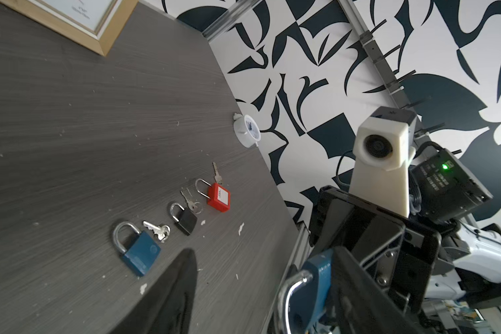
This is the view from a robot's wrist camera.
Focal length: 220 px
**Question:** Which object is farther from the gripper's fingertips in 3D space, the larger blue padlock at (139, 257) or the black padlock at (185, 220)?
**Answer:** black padlock

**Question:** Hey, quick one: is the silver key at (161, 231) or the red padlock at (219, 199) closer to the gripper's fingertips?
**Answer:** silver key

